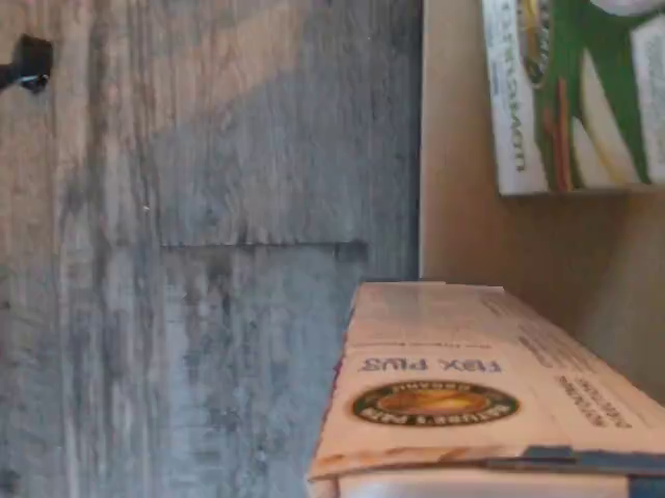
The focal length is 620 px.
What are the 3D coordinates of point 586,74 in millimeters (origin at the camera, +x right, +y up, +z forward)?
(71, 54, 184)

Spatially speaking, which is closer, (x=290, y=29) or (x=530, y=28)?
(x=530, y=28)

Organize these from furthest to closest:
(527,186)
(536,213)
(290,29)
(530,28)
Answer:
1. (290,29)
2. (536,213)
3. (527,186)
4. (530,28)

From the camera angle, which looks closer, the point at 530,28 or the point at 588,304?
the point at 530,28

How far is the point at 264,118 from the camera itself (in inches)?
15.32

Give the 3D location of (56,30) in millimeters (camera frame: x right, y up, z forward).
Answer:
(-176, 142, 391)

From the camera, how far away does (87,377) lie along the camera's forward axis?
406 millimetres

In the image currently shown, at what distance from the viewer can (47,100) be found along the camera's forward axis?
39.4 centimetres

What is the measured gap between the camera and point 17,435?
16.17 inches

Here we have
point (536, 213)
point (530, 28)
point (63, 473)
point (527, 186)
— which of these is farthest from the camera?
point (63, 473)

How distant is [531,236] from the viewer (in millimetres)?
313

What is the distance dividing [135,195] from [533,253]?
9.55 inches

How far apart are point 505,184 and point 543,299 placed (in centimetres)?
6.5

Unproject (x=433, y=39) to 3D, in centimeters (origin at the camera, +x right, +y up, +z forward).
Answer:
(4.5, 10.7, 30.5)

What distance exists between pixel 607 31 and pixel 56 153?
0.338 metres

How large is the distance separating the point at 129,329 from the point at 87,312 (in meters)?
0.029

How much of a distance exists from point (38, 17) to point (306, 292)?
238 millimetres

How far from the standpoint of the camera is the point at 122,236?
0.398 metres

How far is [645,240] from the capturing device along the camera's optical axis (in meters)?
0.313

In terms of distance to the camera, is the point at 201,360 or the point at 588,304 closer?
the point at 588,304

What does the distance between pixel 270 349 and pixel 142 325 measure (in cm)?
8.3

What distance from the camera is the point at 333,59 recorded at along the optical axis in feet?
1.264

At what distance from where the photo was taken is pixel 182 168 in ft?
1.289
